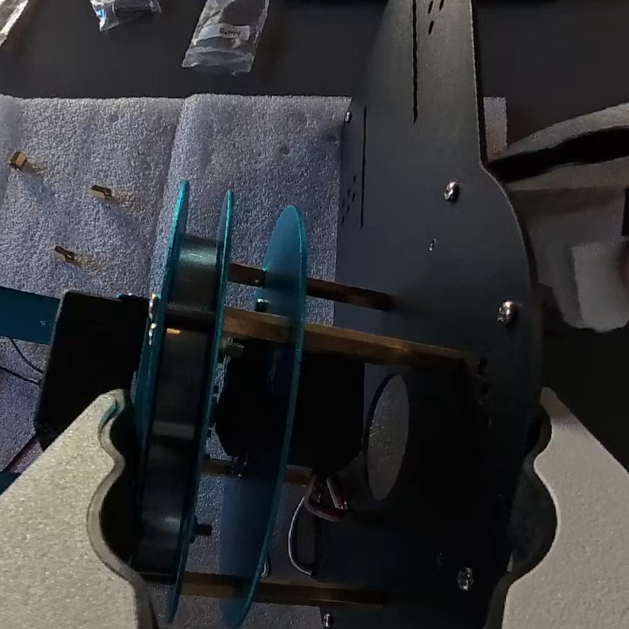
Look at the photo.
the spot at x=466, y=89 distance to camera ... 7.1 in
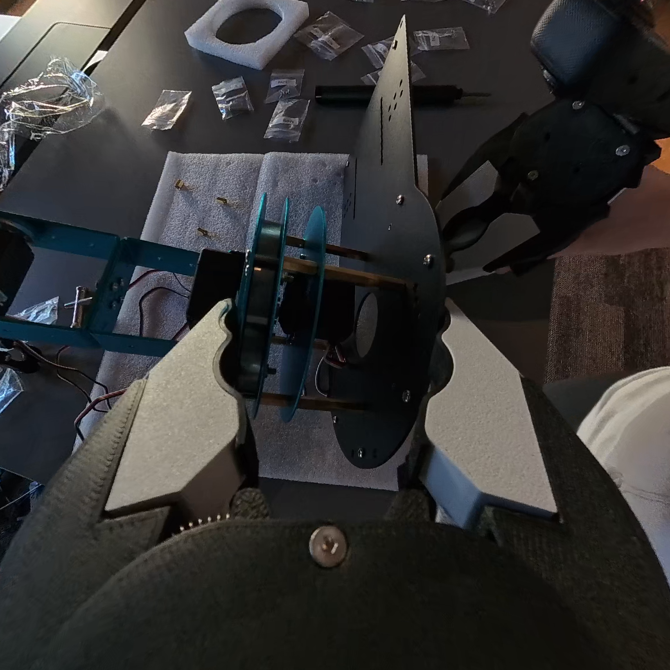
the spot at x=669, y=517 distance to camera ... 6.8 in
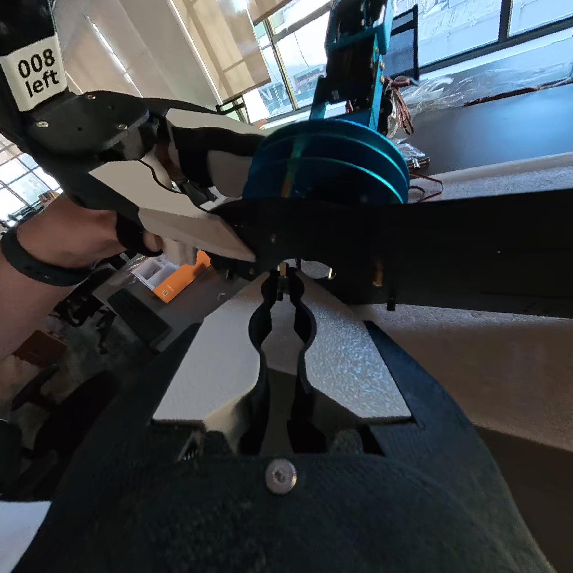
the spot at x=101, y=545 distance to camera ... 1.6 in
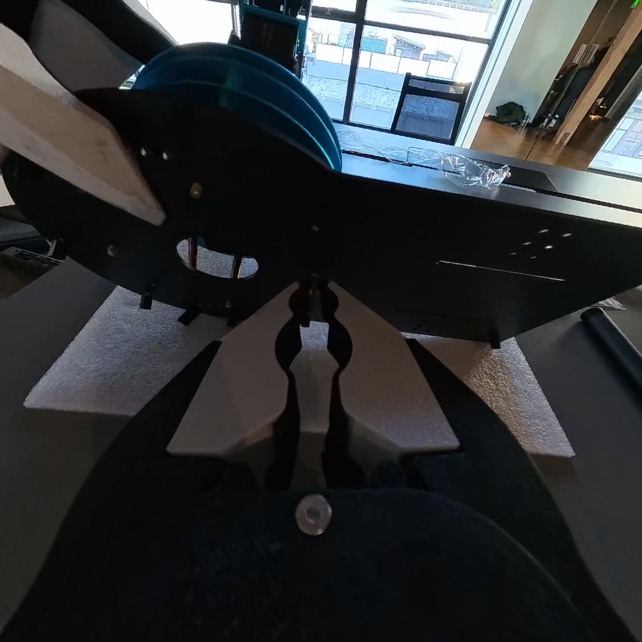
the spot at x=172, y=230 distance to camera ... 5.0 in
